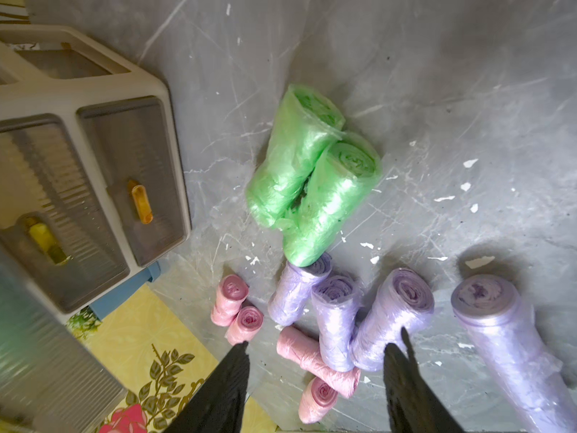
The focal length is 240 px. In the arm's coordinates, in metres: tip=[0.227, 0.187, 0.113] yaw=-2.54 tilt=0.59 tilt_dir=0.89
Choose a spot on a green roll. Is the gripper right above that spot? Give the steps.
Green roll: pixel (308, 123)
Spot straight below the gripper: (396, 213)
Error right in the image ≈ -0.050 m
Error up in the image ≈ 0.058 m
Image right, in the arm's axes = (cos(yaw), sin(yaw)) = (cos(-2.54), sin(-2.54)) = (-0.824, -0.566)
Image up, in the arm's axes = (-sin(yaw), cos(yaw)) = (0.566, -0.824)
Move = error right * image right + error up * image up = -0.050 * (-0.824, -0.566) + 0.058 * (0.566, -0.824) = (0.074, -0.019) m
New position = tip + move = (0.227, 0.187) + (0.074, -0.019) = (0.301, 0.168) m
Length of the move = sqrt(0.074^2 + (-0.019)^2) = 0.076 m
Lined up (within 0.02 m)? 0.076 >= 0.02, so no
